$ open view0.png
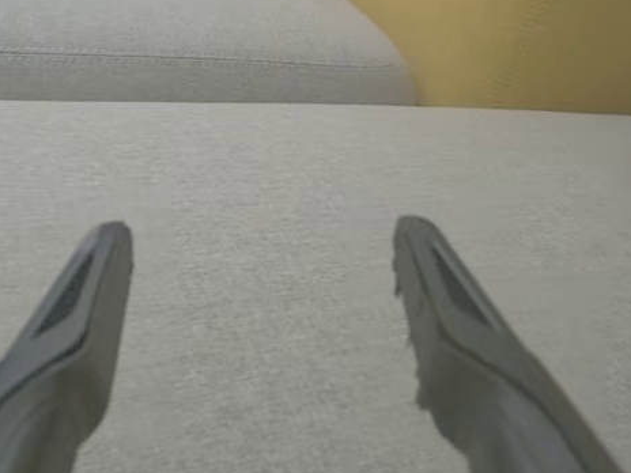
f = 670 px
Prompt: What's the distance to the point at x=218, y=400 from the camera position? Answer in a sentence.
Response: The range from the camera to the point at x=218, y=400 is 208 millimeters.

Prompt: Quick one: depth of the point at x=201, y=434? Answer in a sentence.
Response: The depth of the point at x=201, y=434 is 197 millimeters.

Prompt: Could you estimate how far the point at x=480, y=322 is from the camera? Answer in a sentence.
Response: The point at x=480, y=322 lies at roughly 86 millimeters from the camera.

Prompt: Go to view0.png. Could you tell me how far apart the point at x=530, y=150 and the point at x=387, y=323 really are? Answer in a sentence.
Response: The actual distance between the point at x=530, y=150 and the point at x=387, y=323 is close to 226 millimeters.

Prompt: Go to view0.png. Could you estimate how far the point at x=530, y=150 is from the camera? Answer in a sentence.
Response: The point at x=530, y=150 sits 431 millimeters from the camera.

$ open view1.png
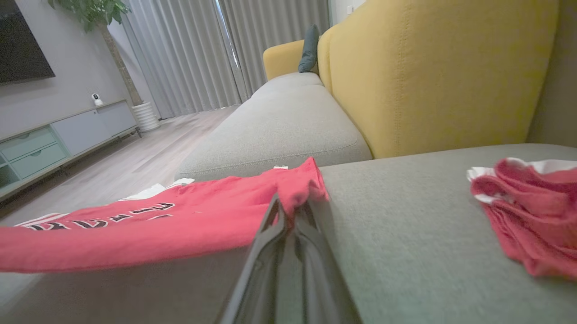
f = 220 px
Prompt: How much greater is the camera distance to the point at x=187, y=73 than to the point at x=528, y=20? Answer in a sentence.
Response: From the camera, the point at x=187, y=73 is more distant than the point at x=528, y=20 by 3140 millimeters.

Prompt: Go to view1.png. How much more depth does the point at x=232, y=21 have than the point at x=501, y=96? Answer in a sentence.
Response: The point at x=232, y=21 is more remote from the camera than the point at x=501, y=96 by 2713 millimeters.

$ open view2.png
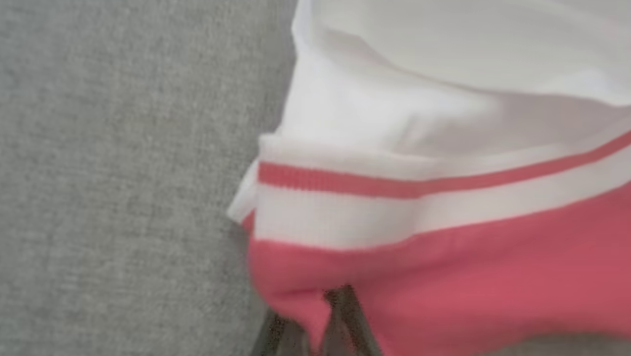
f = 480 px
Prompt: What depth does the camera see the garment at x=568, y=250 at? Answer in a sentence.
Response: Along the camera's viewing axis, the garment at x=568, y=250 is 121 millimeters out.

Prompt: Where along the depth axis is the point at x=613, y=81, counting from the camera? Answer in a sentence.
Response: The depth of the point at x=613, y=81 is 124 millimeters.

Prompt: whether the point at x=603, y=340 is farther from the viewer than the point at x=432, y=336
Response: Yes.

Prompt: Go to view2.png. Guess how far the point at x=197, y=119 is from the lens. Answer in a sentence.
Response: The distance between the camera and the point at x=197, y=119 comes out to 117 millimeters.

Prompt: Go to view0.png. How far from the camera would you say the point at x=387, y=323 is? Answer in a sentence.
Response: The range from the camera to the point at x=387, y=323 is 254 millimeters.

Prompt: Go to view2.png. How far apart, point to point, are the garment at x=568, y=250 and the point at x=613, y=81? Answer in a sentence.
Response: distance from the garment at x=568, y=250 to the point at x=613, y=81 is roughly 44 millimeters

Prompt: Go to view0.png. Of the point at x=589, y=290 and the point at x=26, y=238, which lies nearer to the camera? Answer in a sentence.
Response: For the point at x=589, y=290 versus the point at x=26, y=238, closer to the camera is the point at x=26, y=238.

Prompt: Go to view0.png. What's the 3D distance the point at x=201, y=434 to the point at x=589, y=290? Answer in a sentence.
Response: The point at x=589, y=290 lies at a distance from the point at x=201, y=434 of about 192 millimeters.

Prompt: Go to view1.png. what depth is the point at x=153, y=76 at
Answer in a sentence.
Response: The depth of the point at x=153, y=76 is 3537 millimeters.

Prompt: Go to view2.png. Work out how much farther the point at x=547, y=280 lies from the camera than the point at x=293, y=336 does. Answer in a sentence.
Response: From the camera, the point at x=547, y=280 is more distant than the point at x=293, y=336 by 32 millimeters.

